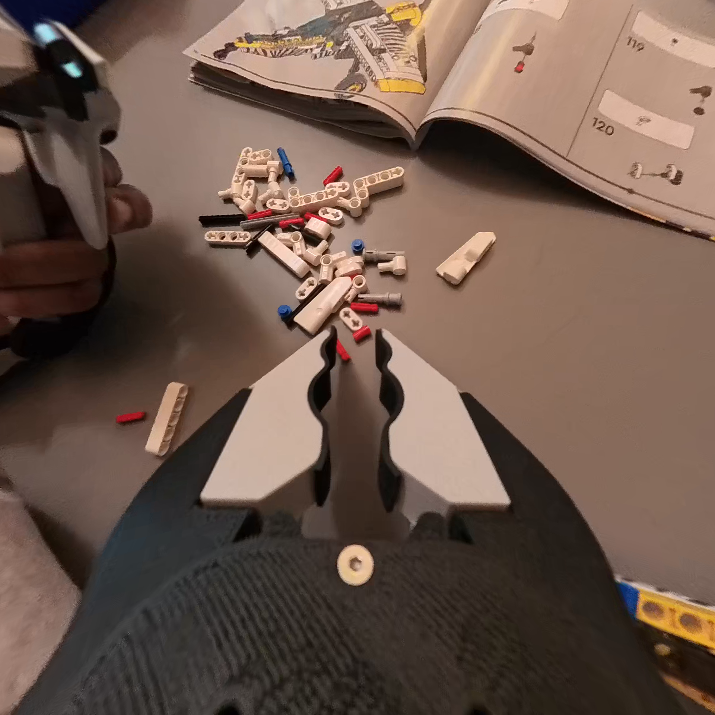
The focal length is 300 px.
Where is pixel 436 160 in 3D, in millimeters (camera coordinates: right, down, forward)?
(50, -123, 188)

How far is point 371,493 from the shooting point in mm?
147

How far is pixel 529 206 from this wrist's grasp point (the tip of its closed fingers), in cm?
12.4

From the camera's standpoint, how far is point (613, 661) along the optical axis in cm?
4.3

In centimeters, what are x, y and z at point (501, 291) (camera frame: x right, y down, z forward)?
(7.8, -3.6, 16.3)

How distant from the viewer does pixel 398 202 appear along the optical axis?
18.5 cm

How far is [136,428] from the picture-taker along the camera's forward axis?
0.171 metres

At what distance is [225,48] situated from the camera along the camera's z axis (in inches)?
8.57

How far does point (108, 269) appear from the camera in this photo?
17.9cm

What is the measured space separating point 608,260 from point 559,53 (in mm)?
117

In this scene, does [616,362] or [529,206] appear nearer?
[616,362]

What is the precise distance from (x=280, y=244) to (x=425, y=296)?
0.298 feet

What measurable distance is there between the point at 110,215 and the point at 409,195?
0.152m

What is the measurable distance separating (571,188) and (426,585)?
8.39 inches

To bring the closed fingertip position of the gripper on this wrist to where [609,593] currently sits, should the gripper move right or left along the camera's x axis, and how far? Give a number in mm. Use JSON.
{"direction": "right", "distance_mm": 42}

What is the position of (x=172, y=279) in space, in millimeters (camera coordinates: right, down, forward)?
(-119, -50, 193)

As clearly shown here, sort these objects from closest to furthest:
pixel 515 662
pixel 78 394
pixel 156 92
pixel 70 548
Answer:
pixel 515 662, pixel 70 548, pixel 78 394, pixel 156 92

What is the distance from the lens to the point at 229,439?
0.252ft

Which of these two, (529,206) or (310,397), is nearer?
(310,397)

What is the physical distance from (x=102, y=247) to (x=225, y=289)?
6.8 centimetres

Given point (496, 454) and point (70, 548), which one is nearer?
point (496, 454)

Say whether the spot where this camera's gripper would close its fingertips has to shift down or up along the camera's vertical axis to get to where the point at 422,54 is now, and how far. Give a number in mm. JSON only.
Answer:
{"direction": "up", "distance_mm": 171}

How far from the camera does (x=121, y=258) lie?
20.2 centimetres

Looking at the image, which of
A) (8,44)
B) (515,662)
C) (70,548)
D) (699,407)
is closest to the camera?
(515,662)

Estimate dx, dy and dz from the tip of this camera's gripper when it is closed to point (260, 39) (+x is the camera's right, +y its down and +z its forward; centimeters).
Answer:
(-7.1, -21.7, 6.5)

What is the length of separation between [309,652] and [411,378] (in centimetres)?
7.2

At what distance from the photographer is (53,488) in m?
0.169
